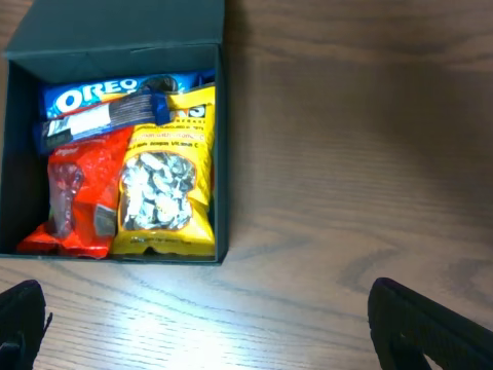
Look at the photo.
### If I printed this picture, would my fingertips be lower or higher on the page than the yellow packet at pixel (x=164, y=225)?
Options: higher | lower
lower

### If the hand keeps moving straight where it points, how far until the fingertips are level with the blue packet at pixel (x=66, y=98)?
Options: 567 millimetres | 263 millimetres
263 millimetres

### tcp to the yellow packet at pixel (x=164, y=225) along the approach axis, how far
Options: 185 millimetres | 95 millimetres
185 millimetres

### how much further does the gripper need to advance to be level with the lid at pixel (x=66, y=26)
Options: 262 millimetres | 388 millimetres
262 millimetres

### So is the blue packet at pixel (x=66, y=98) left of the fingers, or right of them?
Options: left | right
left

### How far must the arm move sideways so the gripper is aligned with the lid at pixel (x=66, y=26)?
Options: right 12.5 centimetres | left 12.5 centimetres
left 12.5 centimetres

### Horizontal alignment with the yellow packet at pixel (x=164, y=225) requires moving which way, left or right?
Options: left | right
left

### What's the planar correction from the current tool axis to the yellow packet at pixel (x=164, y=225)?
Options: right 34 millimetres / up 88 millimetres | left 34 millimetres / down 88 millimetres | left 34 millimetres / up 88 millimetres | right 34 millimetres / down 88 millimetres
left 34 millimetres / down 88 millimetres

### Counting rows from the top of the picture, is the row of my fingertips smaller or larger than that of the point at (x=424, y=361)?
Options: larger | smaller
smaller

